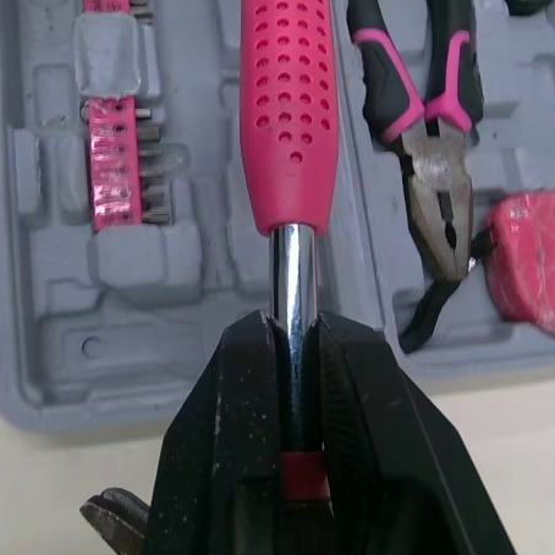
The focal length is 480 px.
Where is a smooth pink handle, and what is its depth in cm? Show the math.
Pixel: (289, 116)
Edges: (241, 113), (338, 113)
Size in pixels = 338 − 241 = 97 px
True size ≈ 2.1 cm
Distance from the camera = focal length × true size / size in pixels = 480 × 2.1 / 97 = 10.4 cm
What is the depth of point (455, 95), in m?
0.180
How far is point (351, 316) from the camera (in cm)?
16.1
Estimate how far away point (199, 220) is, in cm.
16.4
